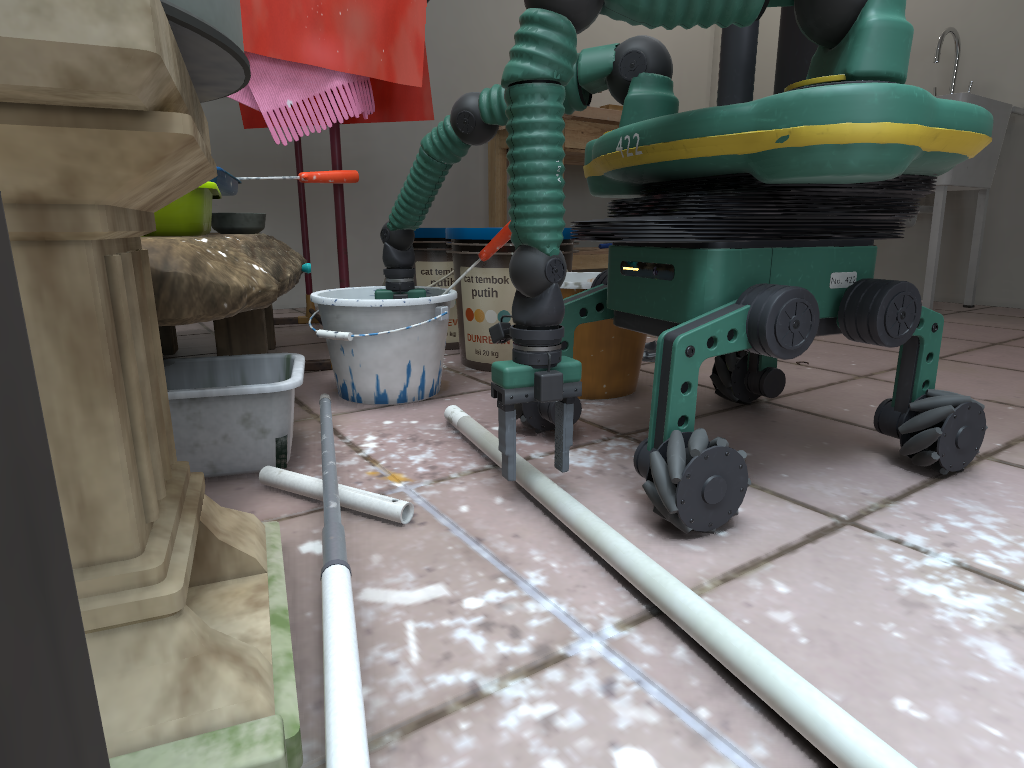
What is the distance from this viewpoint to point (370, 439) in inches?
42.06

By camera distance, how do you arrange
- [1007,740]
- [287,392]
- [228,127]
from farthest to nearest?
1. [228,127]
2. [287,392]
3. [1007,740]

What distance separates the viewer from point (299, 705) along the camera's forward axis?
1.549 ft

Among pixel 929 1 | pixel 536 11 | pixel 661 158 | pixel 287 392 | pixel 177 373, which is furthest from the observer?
pixel 929 1

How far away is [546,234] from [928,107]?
1.393 feet

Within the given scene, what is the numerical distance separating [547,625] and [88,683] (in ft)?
1.749

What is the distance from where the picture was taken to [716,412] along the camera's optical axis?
48.51 inches

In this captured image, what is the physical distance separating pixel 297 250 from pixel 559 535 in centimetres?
242.4

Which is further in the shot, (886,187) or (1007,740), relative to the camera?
(886,187)

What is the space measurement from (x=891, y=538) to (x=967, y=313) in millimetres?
2487

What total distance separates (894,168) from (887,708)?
534mm

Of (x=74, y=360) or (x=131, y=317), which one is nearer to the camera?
(x=74, y=360)

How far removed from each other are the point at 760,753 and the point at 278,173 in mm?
2797

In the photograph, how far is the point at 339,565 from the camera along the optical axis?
0.592m

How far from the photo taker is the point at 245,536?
613 millimetres

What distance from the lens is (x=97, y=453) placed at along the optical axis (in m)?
0.392

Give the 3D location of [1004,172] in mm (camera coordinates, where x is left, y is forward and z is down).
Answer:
(-2221, 2803, -954)

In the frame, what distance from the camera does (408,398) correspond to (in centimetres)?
128.4

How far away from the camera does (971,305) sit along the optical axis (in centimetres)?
283.3

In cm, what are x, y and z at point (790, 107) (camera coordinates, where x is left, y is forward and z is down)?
(-29.9, 66.6, -29.7)

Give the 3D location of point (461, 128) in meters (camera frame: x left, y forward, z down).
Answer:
(0.093, 1.145, -0.471)

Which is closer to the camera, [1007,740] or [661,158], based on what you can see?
[1007,740]

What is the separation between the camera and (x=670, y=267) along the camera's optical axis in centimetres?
84.0
